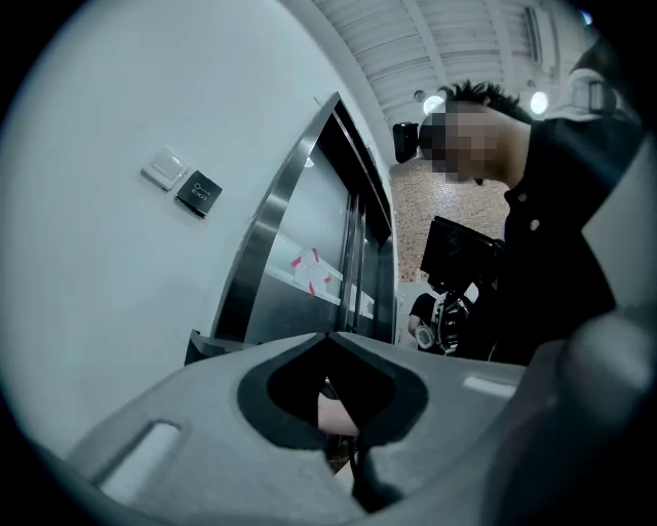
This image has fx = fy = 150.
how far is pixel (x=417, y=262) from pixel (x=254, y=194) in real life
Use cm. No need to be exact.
Approximately 271 cm.

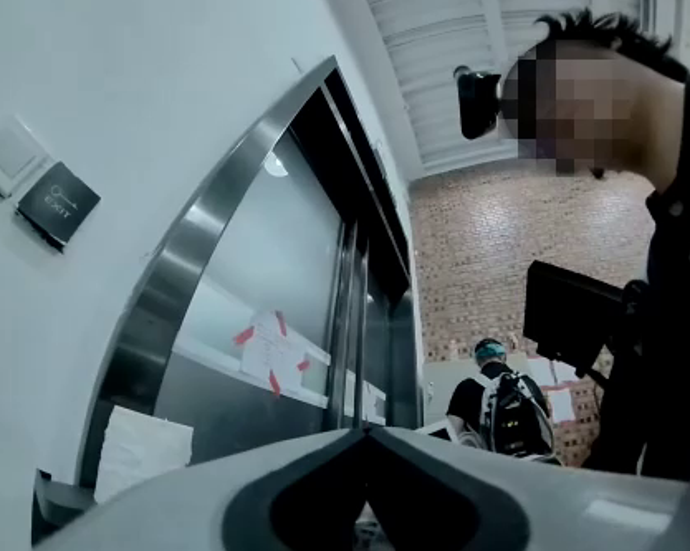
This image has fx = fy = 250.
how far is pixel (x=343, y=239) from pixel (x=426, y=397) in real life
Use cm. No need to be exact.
Approximately 146 cm.

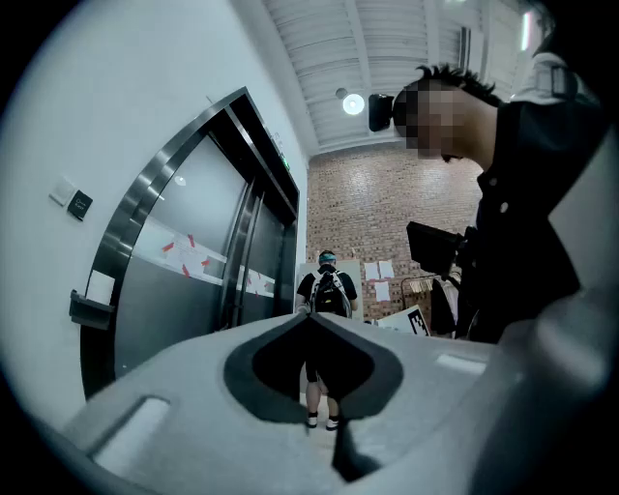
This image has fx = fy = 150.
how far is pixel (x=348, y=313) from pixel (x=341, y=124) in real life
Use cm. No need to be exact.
Approximately 492 cm.

